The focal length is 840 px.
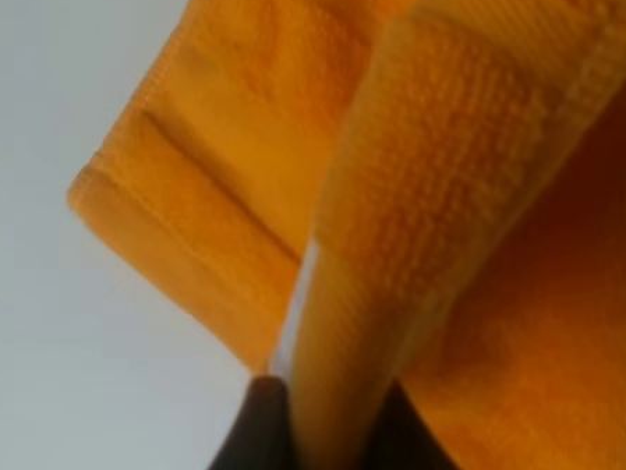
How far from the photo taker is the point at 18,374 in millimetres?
275

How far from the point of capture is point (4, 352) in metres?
0.278

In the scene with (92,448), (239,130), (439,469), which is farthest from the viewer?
(92,448)

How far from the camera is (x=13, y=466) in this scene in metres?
0.273

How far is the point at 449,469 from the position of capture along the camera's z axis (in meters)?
0.097

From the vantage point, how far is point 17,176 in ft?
0.916

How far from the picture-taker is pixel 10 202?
0.280 m

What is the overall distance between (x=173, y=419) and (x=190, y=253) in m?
0.059

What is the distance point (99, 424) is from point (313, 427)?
0.175 metres

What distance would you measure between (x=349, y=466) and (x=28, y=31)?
0.224 m

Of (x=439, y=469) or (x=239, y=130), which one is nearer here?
(x=439, y=469)

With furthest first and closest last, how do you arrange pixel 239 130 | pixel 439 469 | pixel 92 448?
pixel 92 448 > pixel 239 130 > pixel 439 469

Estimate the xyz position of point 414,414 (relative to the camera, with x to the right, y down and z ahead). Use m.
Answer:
(0.013, 0.023, 0.108)

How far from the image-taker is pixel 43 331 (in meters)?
0.271

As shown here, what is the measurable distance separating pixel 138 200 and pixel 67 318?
6.5cm

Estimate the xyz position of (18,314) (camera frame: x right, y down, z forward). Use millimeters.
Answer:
(-96, 26, 276)

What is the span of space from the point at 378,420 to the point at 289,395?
0.037ft

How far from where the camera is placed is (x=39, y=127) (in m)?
0.276

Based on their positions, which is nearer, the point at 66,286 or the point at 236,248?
the point at 236,248

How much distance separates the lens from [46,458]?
0.878 ft

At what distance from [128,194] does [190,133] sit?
0.024m

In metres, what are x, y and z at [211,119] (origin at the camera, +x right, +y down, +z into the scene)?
(-0.026, -0.030, 0.214)

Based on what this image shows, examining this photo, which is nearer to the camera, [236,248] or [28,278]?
[236,248]
